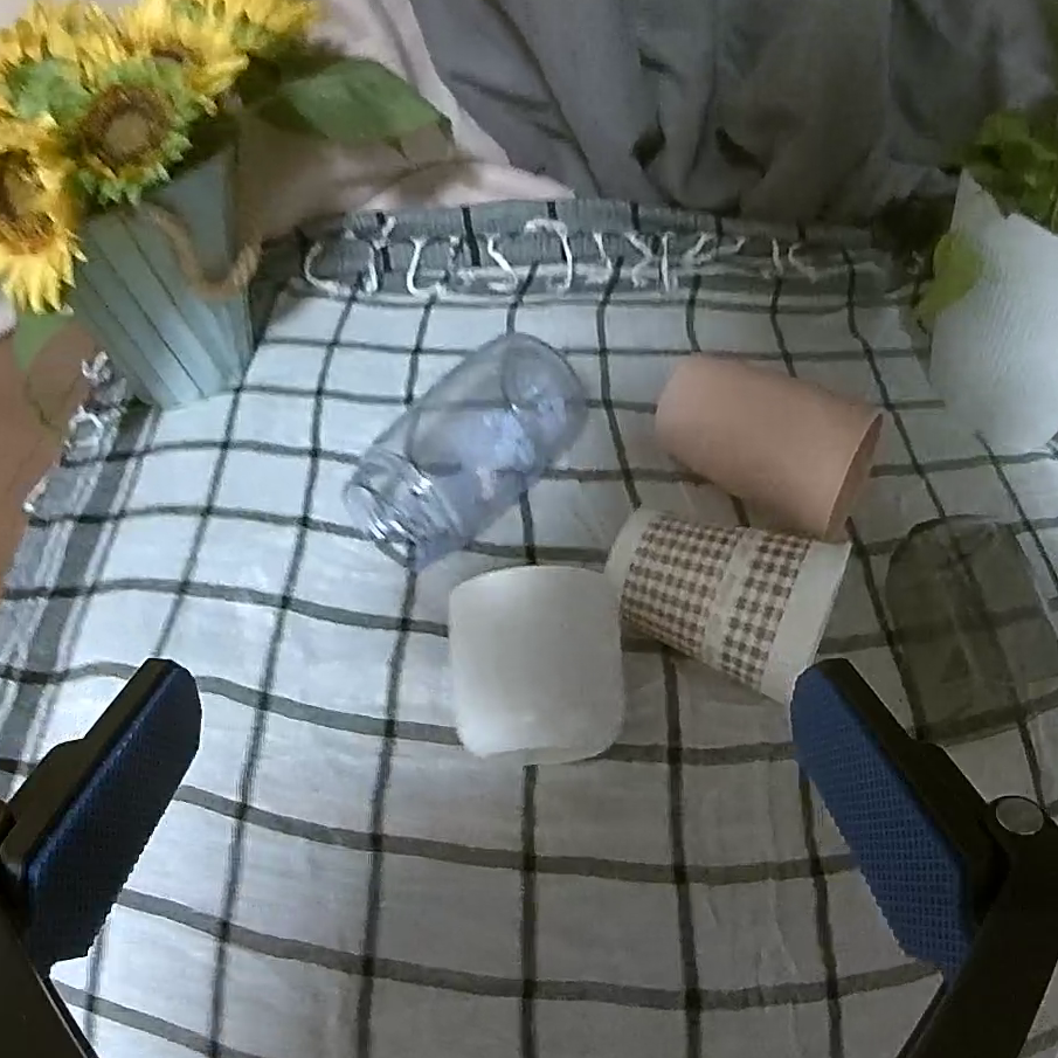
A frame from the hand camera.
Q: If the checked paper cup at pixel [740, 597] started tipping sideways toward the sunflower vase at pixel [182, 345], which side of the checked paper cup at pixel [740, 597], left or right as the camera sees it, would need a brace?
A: left
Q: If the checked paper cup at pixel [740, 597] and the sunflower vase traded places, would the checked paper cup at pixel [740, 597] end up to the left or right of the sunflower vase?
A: left
